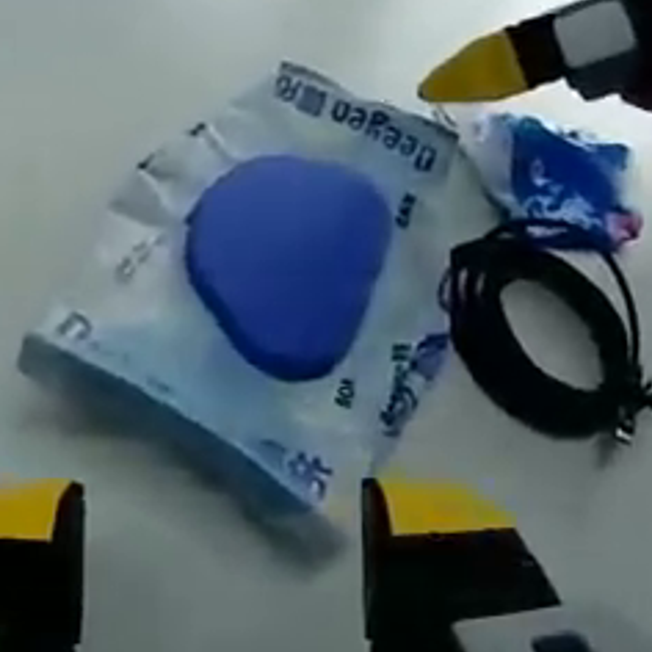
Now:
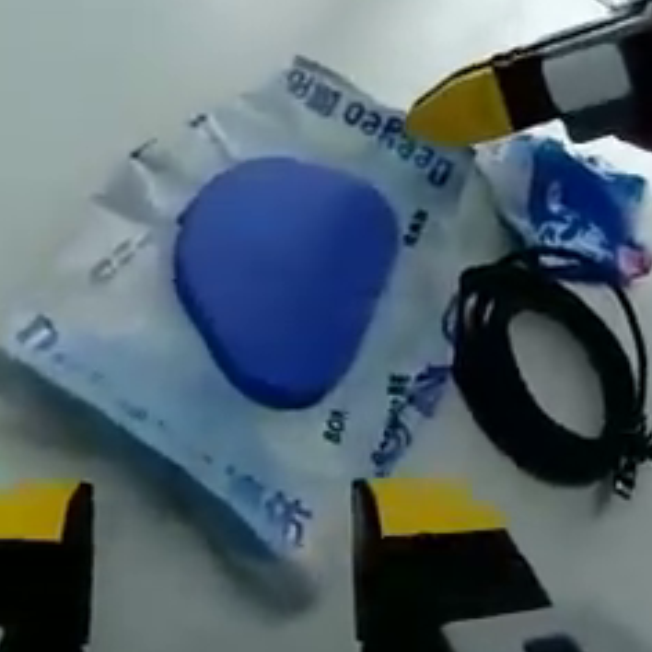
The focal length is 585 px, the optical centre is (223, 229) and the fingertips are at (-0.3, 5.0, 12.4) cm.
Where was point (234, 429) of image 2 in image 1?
[253, 400]
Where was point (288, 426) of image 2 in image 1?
[302, 395]
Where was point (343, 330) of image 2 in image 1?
[346, 307]
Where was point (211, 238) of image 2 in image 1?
[219, 234]
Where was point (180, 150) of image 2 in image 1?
[184, 157]
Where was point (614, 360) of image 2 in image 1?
[607, 319]
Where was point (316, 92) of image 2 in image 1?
[304, 94]
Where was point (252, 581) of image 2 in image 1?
[279, 535]
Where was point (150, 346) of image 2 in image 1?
[172, 332]
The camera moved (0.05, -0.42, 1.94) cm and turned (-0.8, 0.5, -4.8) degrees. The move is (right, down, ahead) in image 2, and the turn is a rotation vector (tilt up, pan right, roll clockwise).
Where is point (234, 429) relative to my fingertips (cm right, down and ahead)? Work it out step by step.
In image 1: (253, 400)
Lens distortion: small
Without the rotation = (253, 400) rotated by (0.8, -0.5, 4.8) degrees = (234, 393)
Parallax in y = 393 - 429 = -36 px
Pixels from centre = 393 - 229 = 164 px
Depth = (focal length · move down - pixels from centre · move ahead) / parallax = (585 · (-0.42) - 164 · 1.94) / (-36) = (-245.7 - 318.16) / (-36) = -563.86 / (-36) = 15.7 cm
Right of the camera ≈ 0.3 cm
Down from the camera ≈ 5.6 cm
From the fingertips = (right, down, depth) - fingertips = (0.3, 5.6, 15.7) - (-0.3, 5.0, 12.4) = (0.6, 0.6, 3.3) cm
Between the fingers? no
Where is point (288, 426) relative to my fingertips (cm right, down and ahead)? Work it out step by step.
In image 1: (302, 395)
Lens distortion: small
Without the rotation = (302, 395) rotated by (0.8, -0.5, 4.8) degrees = (283, 392)
Parallax in y = 392 - 426 = -34 px
Pixels from centre = 392 - 229 = 163 px
Depth = (focal length · move down - pixels from centre · move ahead) / parallax = (585 · (-0.42) - 163 · 1.94) / (-34) = (-245.7 - 316.22) / (-34) = -561.92 / (-34) = 16.5 cm
Right of the camera ≈ 1.9 cm
Down from the camera ≈ 5.8 cm
From the fingertips = (right, down, depth) - fingertips = (1.9, 5.8, 16.5) - (-0.3, 5.0, 12.4) = (2.2, 0.8, 4.1) cm
Between the fingers? no
